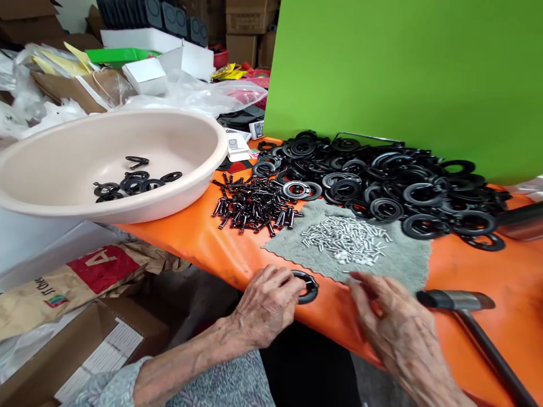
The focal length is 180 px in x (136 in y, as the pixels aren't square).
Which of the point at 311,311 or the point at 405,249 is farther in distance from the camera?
the point at 405,249

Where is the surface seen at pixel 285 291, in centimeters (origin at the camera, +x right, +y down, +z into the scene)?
(1.6, 14.3, 22.7)

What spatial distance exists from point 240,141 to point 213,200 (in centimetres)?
25.8

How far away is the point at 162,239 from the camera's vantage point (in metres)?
0.31

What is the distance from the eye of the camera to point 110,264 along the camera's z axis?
49.7 cm

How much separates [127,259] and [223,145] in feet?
2.06

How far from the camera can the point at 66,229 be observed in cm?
46.0

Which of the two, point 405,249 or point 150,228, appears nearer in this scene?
point 150,228

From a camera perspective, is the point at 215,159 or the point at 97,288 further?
the point at 97,288

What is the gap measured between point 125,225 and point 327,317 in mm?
408

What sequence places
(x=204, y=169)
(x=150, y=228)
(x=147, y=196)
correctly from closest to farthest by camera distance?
1. (x=147, y=196)
2. (x=204, y=169)
3. (x=150, y=228)

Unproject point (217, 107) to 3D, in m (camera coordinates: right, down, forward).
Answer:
(-0.155, -0.363, 0.485)

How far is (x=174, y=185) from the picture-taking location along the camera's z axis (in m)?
0.22

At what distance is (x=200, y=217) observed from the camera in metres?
0.35

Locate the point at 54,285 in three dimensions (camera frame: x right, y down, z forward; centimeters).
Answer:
(-60.5, 31.1, 37.3)

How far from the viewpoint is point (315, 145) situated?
496 mm

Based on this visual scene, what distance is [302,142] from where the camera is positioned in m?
0.50

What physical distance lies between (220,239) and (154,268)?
48.9 cm

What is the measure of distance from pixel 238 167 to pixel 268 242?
0.28 meters

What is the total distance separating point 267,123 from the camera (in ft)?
1.77

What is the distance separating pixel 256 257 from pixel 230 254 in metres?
0.05

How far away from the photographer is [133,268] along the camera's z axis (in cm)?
52.7

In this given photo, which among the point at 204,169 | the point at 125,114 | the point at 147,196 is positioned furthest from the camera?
the point at 125,114
